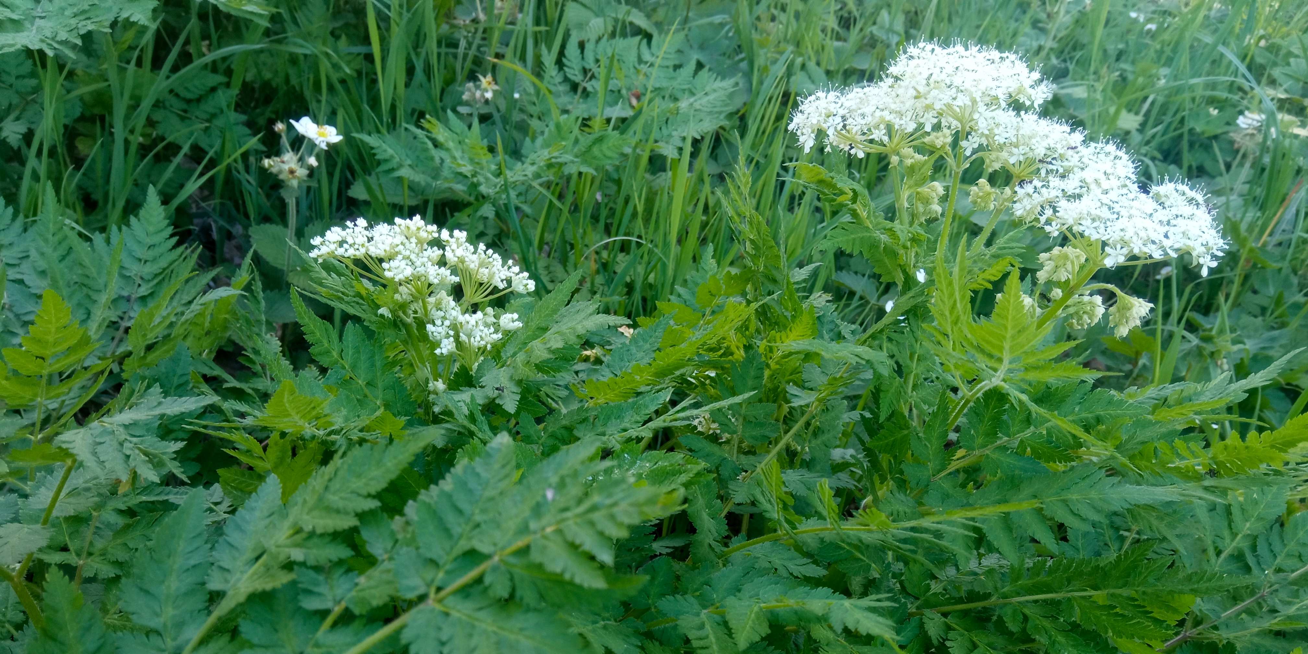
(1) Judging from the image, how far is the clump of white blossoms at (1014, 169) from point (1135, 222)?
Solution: 35 millimeters.
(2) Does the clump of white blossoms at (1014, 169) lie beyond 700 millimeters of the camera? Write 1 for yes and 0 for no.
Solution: 0
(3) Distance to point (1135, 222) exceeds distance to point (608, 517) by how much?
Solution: 122 millimeters.
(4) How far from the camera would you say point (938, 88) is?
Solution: 291 millimeters.
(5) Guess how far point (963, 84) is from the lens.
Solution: 288 millimeters.
